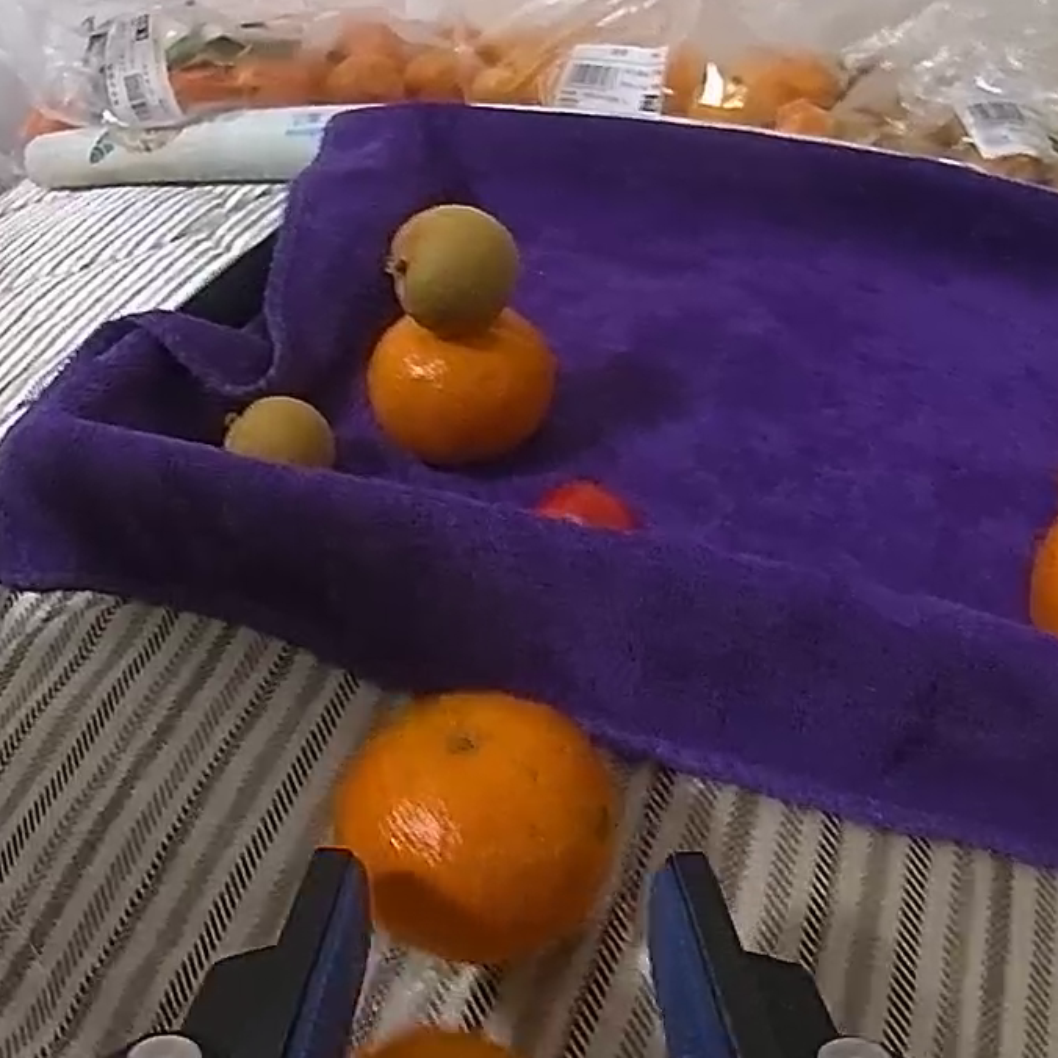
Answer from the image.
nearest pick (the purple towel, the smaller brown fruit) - The smaller brown fruit
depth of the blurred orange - 5.1 inches
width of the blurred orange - 1.6 inches
